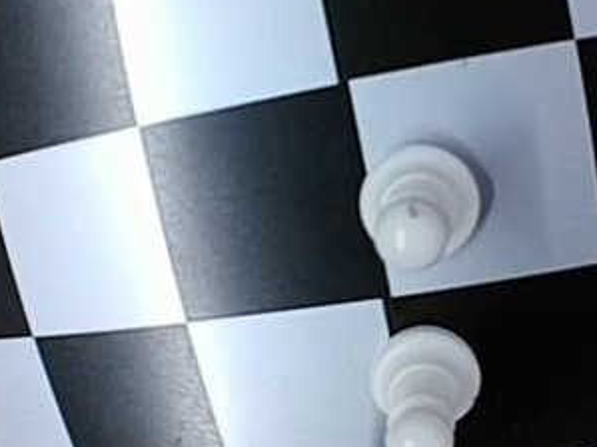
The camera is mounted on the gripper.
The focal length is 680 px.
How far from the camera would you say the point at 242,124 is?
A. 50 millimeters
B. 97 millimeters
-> B
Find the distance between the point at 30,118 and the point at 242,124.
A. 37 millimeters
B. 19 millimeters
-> A
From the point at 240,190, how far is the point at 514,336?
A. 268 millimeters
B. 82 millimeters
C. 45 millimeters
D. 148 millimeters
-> C
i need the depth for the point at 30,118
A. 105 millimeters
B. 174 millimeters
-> A
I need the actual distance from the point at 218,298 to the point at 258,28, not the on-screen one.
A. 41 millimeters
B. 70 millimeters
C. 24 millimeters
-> A
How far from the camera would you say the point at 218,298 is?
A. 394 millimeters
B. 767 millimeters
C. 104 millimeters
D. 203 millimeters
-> C
